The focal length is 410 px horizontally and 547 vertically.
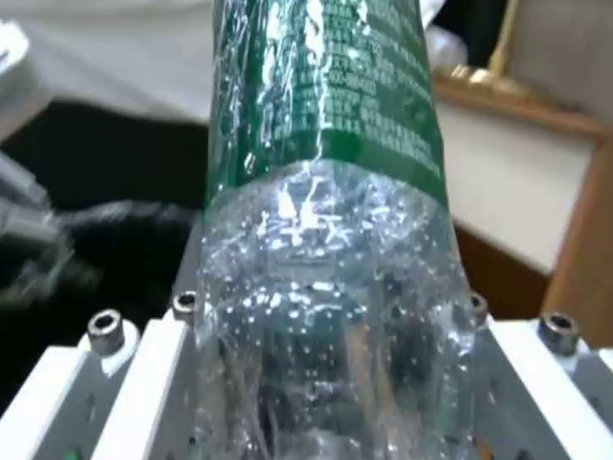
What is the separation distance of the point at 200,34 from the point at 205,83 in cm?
5.4

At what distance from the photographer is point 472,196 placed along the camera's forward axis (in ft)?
2.156

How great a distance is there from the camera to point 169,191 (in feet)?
2.163

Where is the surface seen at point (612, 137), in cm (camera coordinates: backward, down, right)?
(-50.4, -8.3, 36.4)

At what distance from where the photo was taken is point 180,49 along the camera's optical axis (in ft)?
1.905

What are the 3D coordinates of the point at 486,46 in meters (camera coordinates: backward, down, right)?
(-0.956, -0.317, 0.412)

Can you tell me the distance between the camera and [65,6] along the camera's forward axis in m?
0.478

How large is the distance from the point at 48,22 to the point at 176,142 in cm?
21.0

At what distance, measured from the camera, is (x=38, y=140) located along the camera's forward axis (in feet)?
1.779

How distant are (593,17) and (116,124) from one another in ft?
2.832

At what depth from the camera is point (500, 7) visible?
93.0 cm

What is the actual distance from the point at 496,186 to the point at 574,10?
40.9 centimetres

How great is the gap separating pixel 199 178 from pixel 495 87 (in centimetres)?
50.4

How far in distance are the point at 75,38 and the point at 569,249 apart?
0.676 m

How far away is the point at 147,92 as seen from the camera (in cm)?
57.2

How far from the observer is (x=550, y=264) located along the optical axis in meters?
0.559

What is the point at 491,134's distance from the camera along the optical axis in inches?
24.61

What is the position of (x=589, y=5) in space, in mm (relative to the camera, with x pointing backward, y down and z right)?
(-794, -318, 531)
